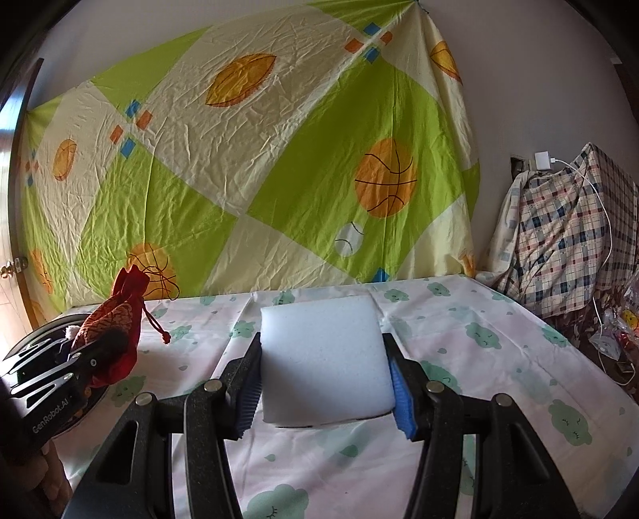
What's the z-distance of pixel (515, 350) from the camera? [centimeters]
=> About 23.0 cm
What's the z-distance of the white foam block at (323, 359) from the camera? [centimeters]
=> About 9.7 cm
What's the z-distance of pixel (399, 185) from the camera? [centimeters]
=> About 45.6 cm
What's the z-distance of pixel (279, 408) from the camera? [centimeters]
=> About 8.7 cm
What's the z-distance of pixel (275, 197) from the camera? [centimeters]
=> About 45.0 cm
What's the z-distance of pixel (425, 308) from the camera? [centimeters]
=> About 38.2 cm
